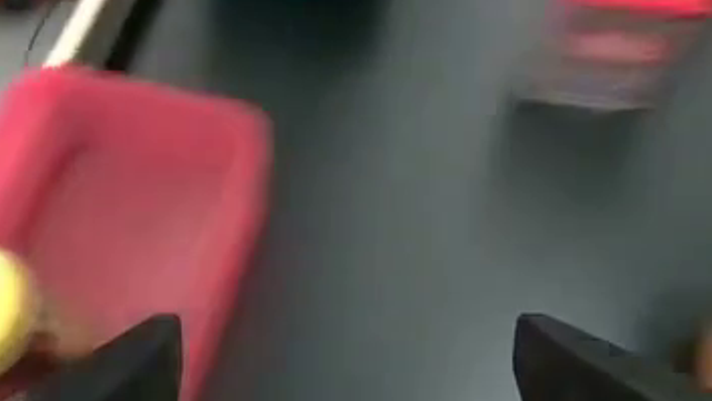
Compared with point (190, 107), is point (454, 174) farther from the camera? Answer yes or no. yes
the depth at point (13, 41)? Its depth is about 57.9 inches.
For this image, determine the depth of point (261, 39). Close to 15.5 inches.
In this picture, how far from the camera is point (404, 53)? 15.4 inches.
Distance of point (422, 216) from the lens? 13.6 inches.
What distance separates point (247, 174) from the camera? Somewhere near 11.4 inches.
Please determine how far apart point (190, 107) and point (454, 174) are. About 5.7 inches.
